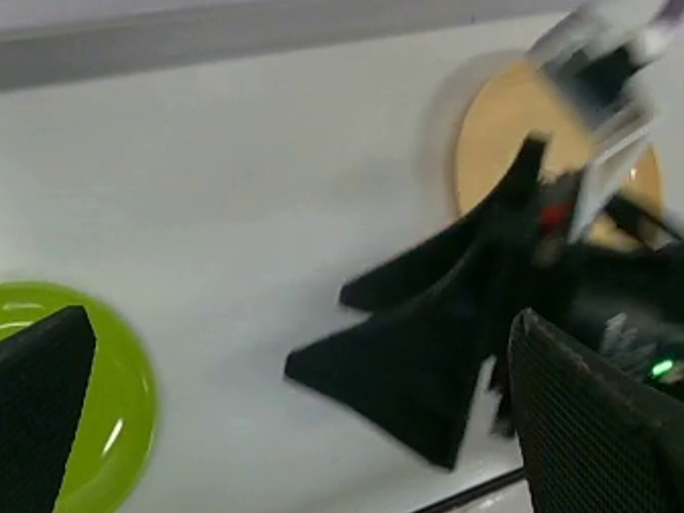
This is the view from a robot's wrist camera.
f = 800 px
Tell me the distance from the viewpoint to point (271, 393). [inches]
20.7 inches from the camera.
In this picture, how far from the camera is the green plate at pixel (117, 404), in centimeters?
That's 47.7 centimeters.
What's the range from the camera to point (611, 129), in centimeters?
Roughly 28.0 centimeters from the viewpoint.
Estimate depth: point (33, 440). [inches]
Looks like 4.9 inches.
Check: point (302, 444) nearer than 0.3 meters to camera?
no
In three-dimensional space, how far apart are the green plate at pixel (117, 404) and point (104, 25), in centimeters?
Around 22.0 centimeters.
